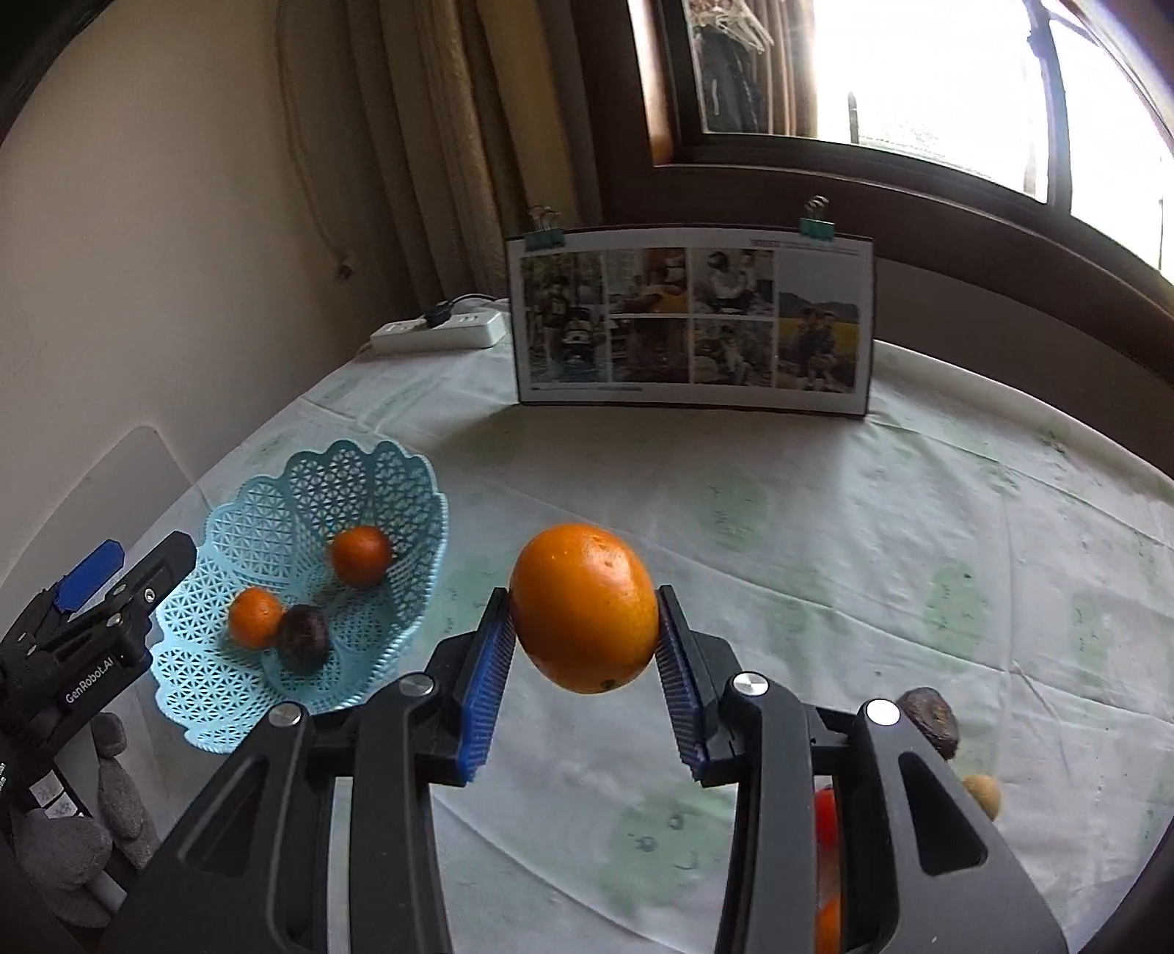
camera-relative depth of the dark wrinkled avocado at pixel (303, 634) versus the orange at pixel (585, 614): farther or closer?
Farther

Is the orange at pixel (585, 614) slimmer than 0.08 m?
Yes

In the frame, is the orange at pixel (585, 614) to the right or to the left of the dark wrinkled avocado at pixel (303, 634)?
Right

